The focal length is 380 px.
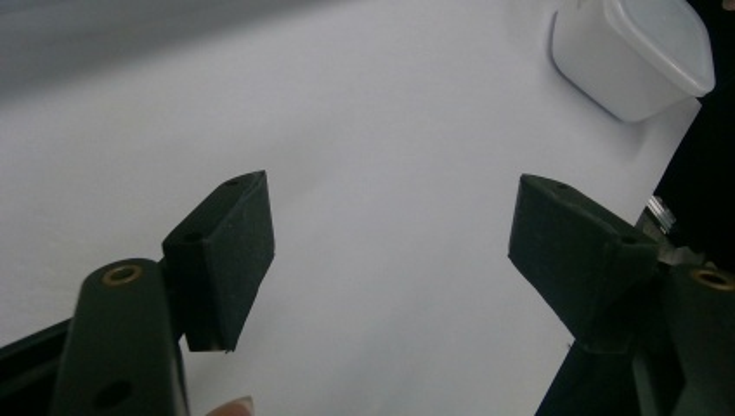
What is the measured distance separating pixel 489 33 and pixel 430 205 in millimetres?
178

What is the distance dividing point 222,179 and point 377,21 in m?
0.16

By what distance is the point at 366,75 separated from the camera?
235 mm

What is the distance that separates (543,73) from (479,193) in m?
0.16

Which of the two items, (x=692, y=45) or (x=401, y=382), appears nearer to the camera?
(x=401, y=382)

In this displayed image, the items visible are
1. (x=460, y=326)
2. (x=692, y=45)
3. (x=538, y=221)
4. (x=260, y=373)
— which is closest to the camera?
(x=538, y=221)

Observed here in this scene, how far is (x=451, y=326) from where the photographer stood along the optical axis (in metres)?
0.20

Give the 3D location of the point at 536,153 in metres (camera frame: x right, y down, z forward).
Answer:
(0.128, -0.042, 0.285)

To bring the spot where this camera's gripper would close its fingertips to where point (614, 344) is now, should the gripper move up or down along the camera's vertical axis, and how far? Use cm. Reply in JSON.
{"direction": "down", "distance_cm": 3.3}

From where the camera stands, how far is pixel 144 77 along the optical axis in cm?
17.3

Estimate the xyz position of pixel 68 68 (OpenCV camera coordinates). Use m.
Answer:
(-0.129, -0.060, 0.160)

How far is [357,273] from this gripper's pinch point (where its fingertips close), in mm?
90

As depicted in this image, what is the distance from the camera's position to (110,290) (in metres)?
0.07

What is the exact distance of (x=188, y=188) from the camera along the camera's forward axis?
16.6 centimetres

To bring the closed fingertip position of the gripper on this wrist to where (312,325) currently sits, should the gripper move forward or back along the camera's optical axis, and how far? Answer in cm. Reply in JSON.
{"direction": "forward", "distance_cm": 6.3}

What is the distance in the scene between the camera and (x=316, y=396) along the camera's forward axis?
0.527 feet

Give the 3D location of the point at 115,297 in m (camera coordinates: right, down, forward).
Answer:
(-0.044, 0.015, 0.065)

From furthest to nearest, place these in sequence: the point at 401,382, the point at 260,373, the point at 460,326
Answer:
the point at 460,326 → the point at 401,382 → the point at 260,373

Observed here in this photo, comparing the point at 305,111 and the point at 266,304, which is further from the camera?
the point at 305,111

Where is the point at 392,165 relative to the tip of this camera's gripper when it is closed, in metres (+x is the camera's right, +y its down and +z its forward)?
(0.010, -0.020, 0.113)

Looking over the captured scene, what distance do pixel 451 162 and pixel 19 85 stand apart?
216 millimetres

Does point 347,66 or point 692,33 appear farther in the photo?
point 692,33

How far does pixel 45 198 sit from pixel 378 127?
160 mm

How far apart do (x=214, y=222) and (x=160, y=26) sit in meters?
0.16

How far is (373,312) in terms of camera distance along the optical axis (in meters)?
0.18

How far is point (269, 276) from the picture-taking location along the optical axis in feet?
0.55

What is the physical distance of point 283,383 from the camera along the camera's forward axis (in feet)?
0.51
